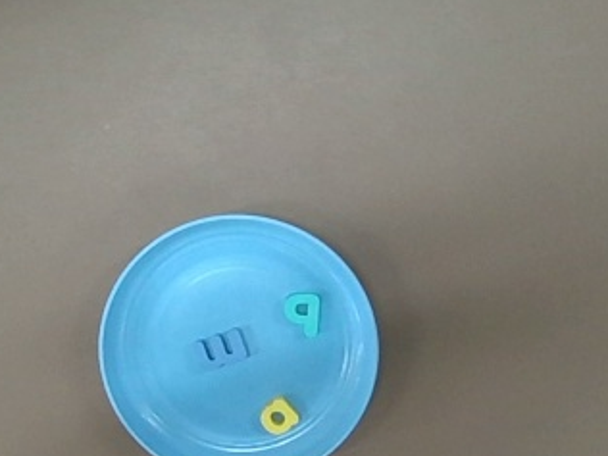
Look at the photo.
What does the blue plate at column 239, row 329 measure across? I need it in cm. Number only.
20

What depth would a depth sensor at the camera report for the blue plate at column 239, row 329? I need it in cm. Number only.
54

